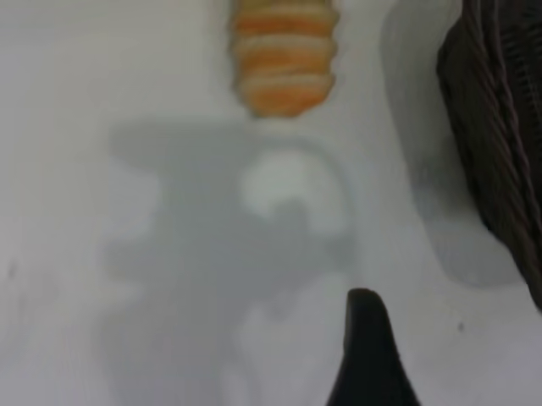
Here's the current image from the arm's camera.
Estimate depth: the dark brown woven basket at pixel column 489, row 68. ~25.2 centimeters
